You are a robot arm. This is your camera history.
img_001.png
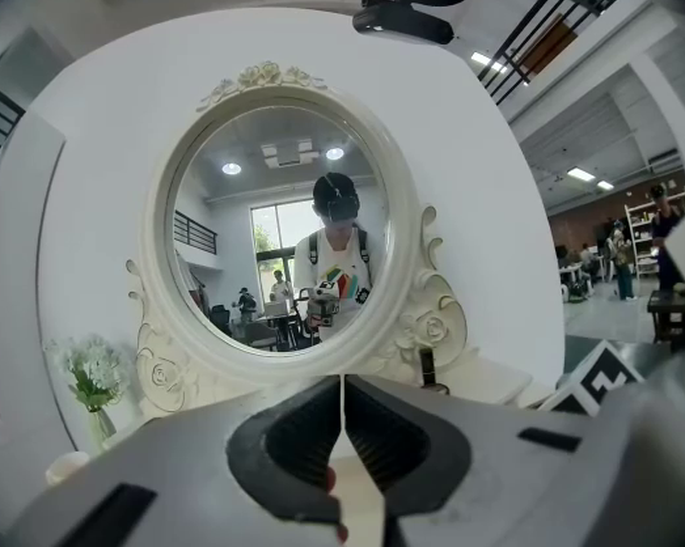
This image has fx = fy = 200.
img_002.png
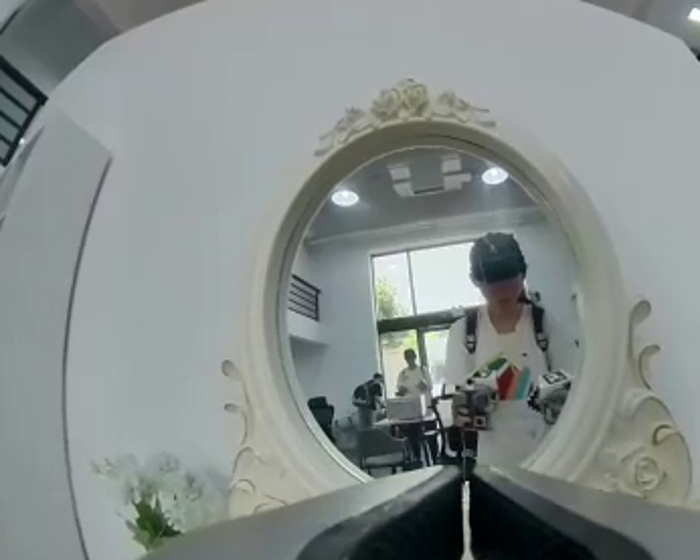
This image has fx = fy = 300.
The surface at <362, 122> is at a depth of 51 centimeters.
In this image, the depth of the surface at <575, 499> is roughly 5 centimeters.
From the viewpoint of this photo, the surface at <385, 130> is 50 centimeters away.
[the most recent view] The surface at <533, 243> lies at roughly 40 centimeters from the camera.
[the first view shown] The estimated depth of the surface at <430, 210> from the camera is 35 centimeters.
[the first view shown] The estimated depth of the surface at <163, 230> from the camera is 31 centimeters.
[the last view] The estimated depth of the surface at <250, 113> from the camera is 69 centimeters.
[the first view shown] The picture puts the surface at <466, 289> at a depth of 41 centimeters.
